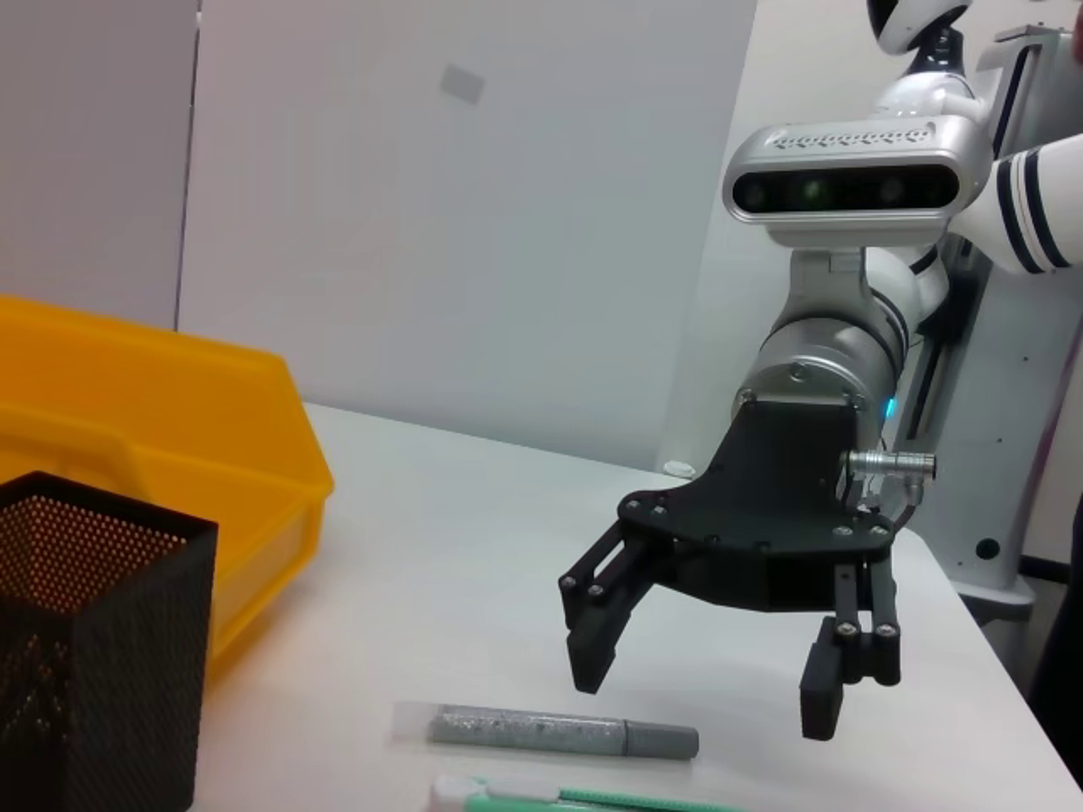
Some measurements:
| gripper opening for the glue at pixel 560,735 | 1.6 cm |
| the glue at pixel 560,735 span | 13.1 cm |
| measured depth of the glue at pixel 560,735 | 43.1 cm |
